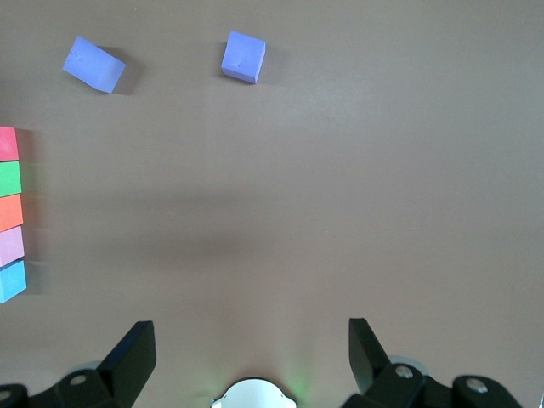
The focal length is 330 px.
What's the camera's distance to pixel (45,81) in m?
Answer: The z-distance from the camera to pixel (45,81) is 0.589 m.
how far apart pixel (45,81) and pixel (62,42)
(Unit: m)
Answer: Measured in 3D, the distance from pixel (45,81) to pixel (62,42) is 0.076 m.
What is the depth value of pixel (268,90) in m?
Answer: Pixel (268,90) lies at roughly 0.607 m from the camera.
Pixel (439,394) and pixel (12,171): how much farther off is the second one in m?
Answer: The depth offset of pixel (12,171) relative to pixel (439,394) is 0.501 m.
Taking 1 m as the threshold, is pixel (179,117) beyond it from the camera? Write 1 for yes and 0 for no.
Answer: 0
please estimate depth for pixel (135,263)
(Unit: m)
Answer: Measured from the camera, pixel (135,263) is 0.662 m away.
